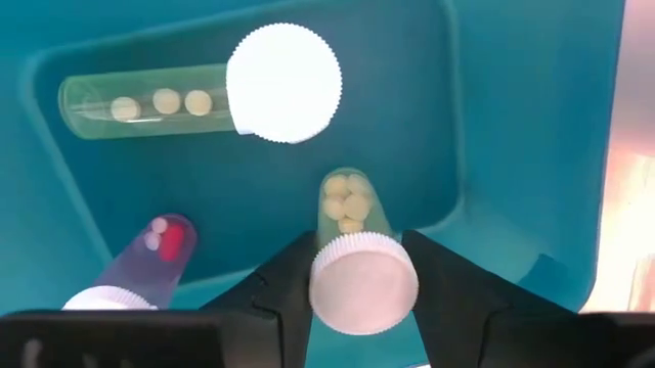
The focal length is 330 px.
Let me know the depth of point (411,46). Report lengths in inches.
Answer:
Roughly 5.4 inches
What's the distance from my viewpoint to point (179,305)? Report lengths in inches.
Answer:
Roughly 6.2 inches
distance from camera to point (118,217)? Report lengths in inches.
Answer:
Roughly 5.7 inches
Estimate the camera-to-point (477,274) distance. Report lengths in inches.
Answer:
Roughly 2.9 inches
